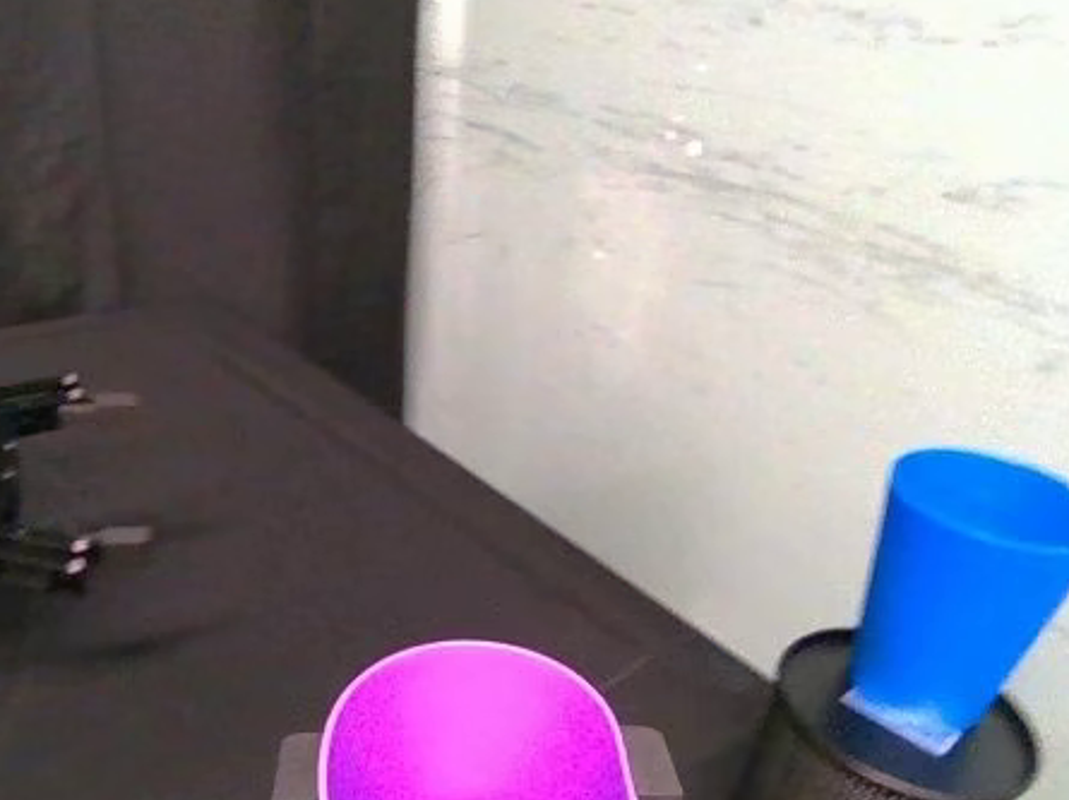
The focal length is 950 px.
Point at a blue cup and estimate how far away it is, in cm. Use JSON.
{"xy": [988, 541], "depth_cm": 27.4}
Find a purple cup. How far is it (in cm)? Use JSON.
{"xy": [476, 781], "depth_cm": 17.3}
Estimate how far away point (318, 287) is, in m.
0.96
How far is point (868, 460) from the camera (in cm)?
69.3
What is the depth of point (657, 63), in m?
0.77
